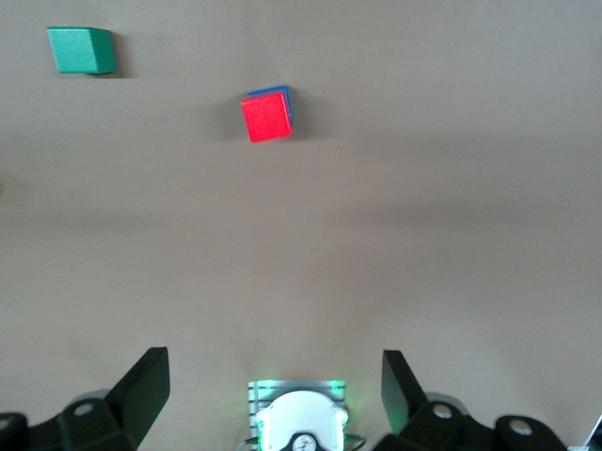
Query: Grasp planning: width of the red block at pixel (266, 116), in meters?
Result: Roughly 0.049 meters.
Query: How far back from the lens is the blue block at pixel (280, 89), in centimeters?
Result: Roughly 45.9 centimeters.
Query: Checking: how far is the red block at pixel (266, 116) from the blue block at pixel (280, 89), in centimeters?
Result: Roughly 5.6 centimeters.
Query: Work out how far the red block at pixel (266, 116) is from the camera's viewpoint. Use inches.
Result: Roughly 16.9 inches.
